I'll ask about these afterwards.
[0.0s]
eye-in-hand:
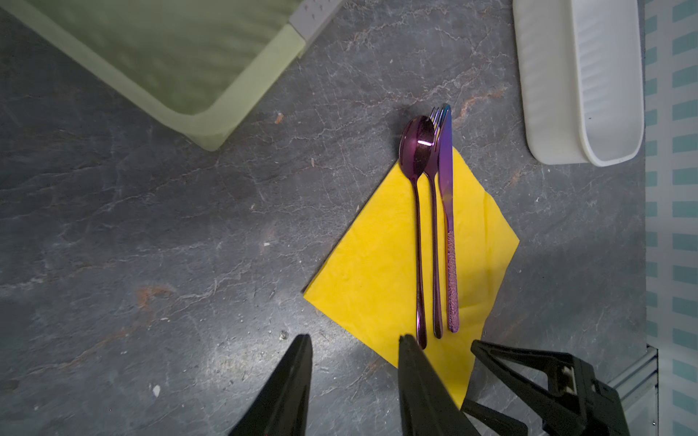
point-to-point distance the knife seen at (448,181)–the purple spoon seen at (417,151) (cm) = 6
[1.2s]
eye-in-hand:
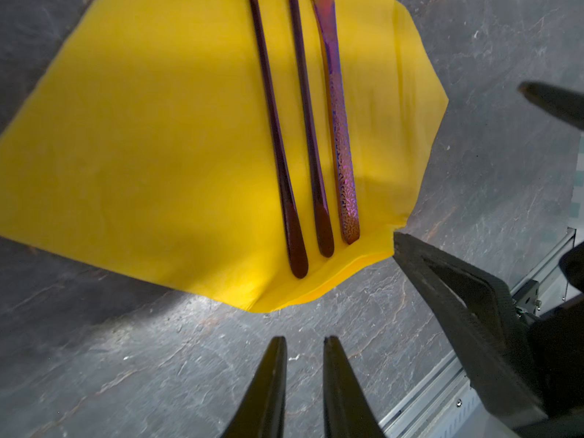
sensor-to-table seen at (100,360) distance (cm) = 11
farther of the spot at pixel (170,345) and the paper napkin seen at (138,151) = spot at pixel (170,345)
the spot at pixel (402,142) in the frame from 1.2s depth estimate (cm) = 18
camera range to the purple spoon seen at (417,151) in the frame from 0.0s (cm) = 22
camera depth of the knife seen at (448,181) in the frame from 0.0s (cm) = 26
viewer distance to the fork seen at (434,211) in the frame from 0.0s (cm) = 25
